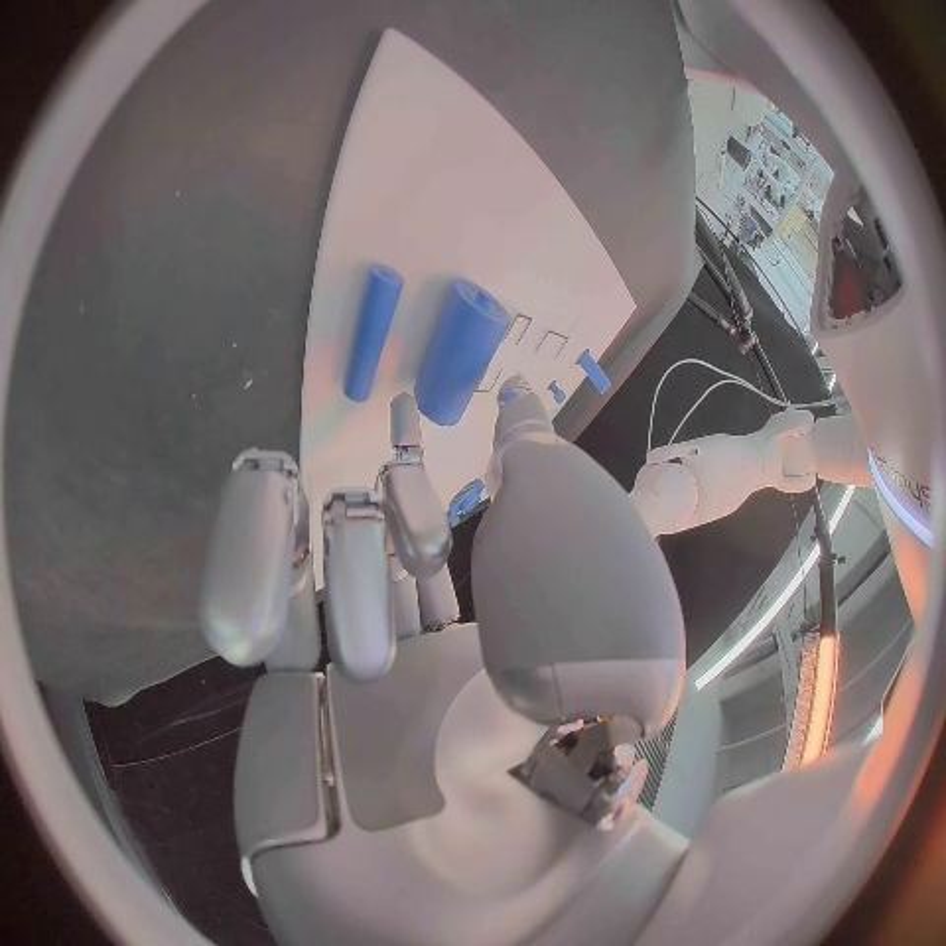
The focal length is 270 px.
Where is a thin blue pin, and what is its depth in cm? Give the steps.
Position in the image: (371, 332)
Endpoints: (353, 398), (388, 269)
Size in pixels = √((388 − 353)² + (398 − 269)²) = 134 px
Actual size ≈ 4.9 cm
Depth = focal length × actual size / size in pixels = 270 × 4.9 / 134 = 9.9 cm
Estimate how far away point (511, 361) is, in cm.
18.3
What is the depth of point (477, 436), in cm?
27.9
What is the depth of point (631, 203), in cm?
14.7
